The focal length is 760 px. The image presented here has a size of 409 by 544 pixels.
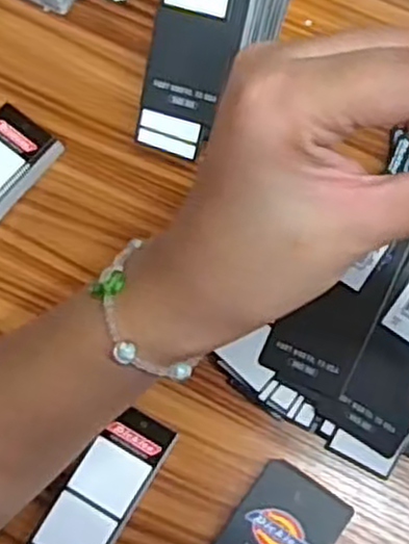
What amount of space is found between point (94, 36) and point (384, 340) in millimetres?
278

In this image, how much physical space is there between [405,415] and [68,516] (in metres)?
0.184

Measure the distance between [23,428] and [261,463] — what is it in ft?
0.499

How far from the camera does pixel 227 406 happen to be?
419 millimetres

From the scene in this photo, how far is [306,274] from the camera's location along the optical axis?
223 millimetres

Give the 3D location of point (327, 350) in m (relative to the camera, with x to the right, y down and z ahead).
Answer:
(0.065, 0.042, 0.401)

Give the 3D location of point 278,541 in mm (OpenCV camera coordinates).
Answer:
(38, 140, 385)

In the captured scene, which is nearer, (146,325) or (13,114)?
(146,325)

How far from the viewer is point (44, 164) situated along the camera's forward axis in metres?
0.466

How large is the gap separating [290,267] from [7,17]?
0.370 metres

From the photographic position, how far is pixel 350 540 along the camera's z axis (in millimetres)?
388

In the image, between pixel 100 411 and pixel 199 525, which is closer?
pixel 100 411

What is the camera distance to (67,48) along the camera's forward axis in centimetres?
51.4

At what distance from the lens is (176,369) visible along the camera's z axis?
10.49 inches

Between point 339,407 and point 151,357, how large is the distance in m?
0.171

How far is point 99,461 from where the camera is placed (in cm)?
40.2

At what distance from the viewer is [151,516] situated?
1.331ft

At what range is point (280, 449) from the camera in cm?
40.6

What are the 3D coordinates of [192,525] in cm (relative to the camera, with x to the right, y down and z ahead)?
(-0.7, 13.6, 40.1)

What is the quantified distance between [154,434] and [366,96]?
0.260 meters

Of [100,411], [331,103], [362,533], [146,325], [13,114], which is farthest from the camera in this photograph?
[13,114]

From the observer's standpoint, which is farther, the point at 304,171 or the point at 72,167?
the point at 72,167

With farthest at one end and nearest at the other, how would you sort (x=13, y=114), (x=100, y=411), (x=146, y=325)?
(x=13, y=114)
(x=100, y=411)
(x=146, y=325)
